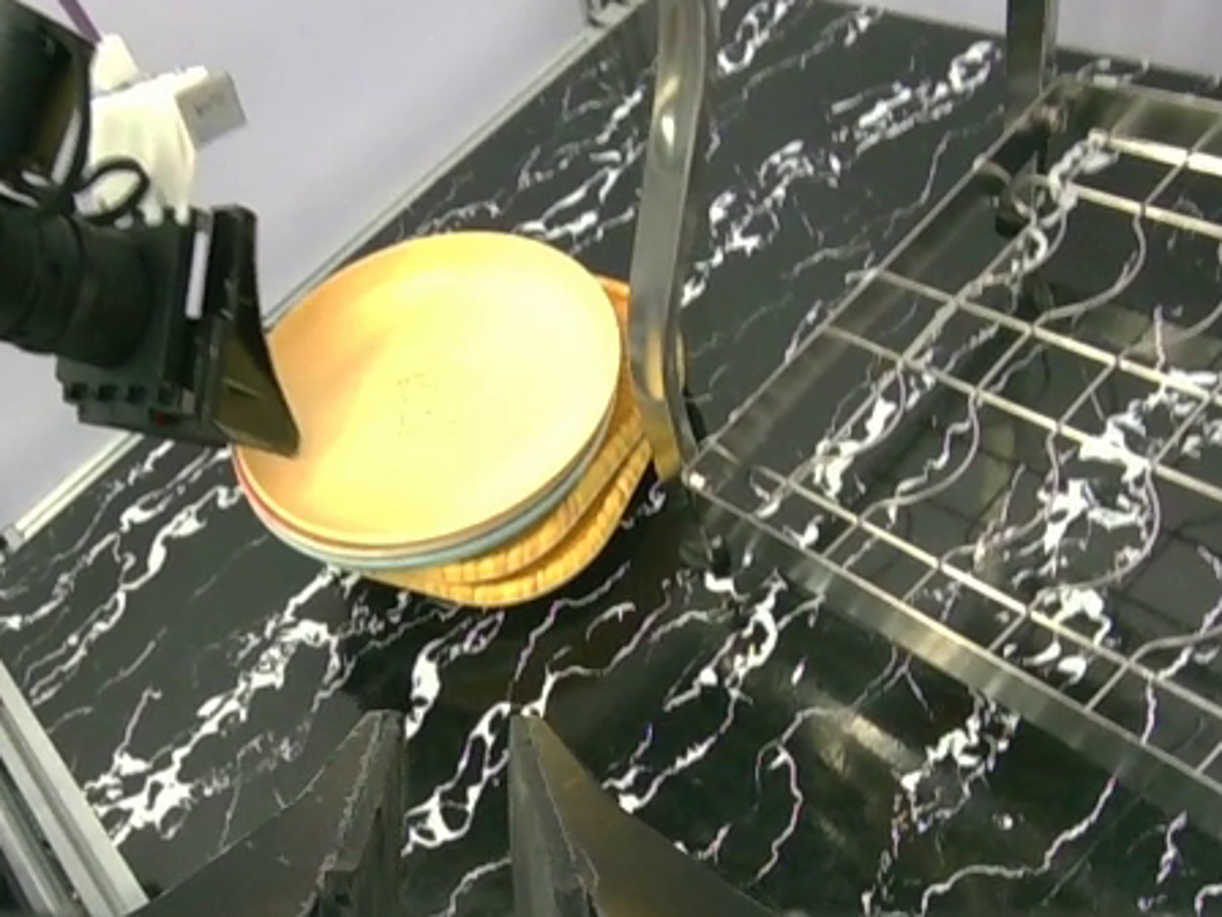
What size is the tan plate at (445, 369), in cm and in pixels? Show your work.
Physical size ≈ 20.1 cm
Opposite edges: (254, 491), (605, 290)
Apparent size = √((605 - 254)² + (491 - 290)²) = 404 px
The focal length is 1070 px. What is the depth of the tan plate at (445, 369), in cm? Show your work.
Depth = focal length × physical size / apparent size = 1070 × 20.1 / 404 = 53.2 cm
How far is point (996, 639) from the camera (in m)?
0.446
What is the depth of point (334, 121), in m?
0.792
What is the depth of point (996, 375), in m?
0.516
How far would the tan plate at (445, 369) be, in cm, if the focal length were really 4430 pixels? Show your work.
Depth = focal length × physical size / apparent size = 4430 × 20.1 / 404 = 220.4 cm
